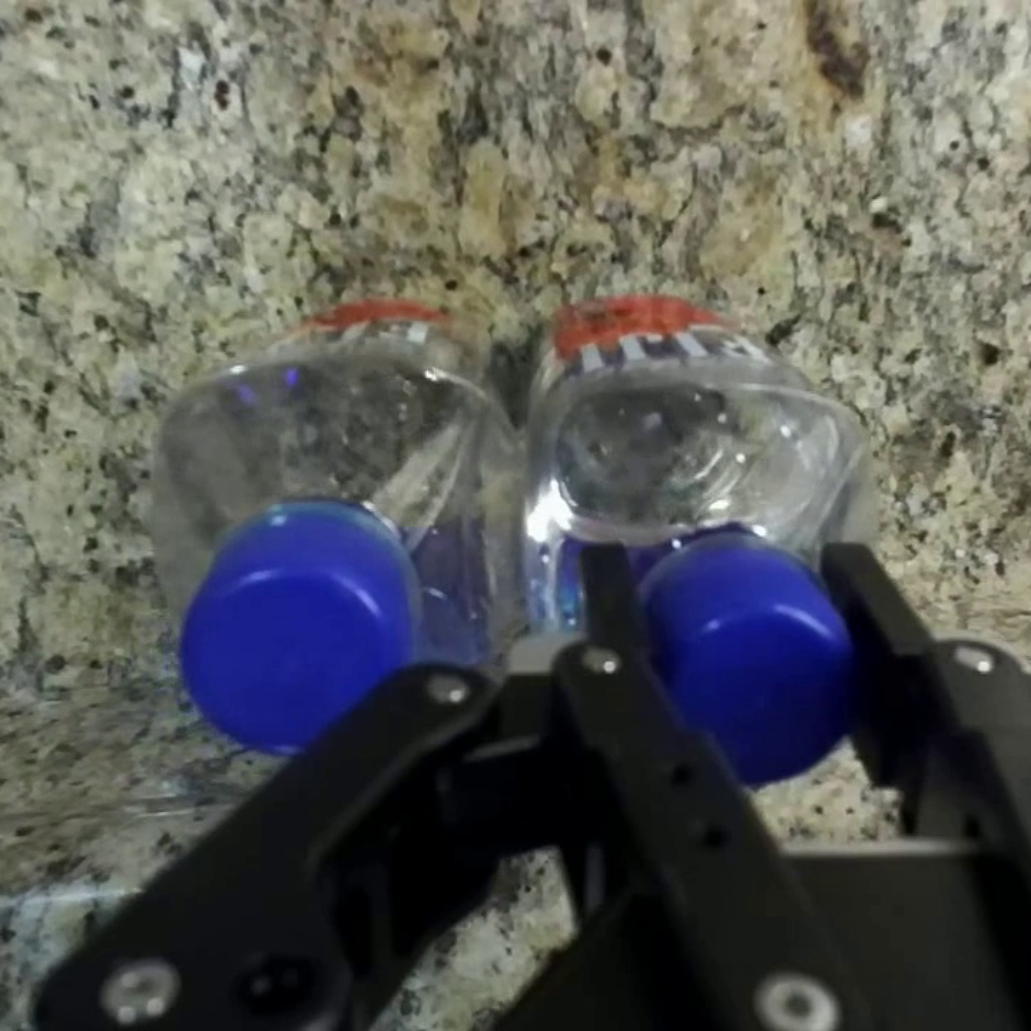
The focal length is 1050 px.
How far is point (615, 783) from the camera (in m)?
0.10
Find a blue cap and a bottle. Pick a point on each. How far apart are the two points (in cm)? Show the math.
Blue cap: at (298, 627), depth: about 14.2 cm
Bottle: at (337, 448), depth: about 18.2 cm
Gap in the image plane: about 2.7 cm
Depth gap = 18.2 - 14.2 = 4.0 cm
Distance = sqrt(gap in the image plane^2 + depth gap^2) = sqrt(2.7^2 + 4.0^2) = 4.8 cm
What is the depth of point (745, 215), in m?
0.30
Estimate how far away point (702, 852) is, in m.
0.09
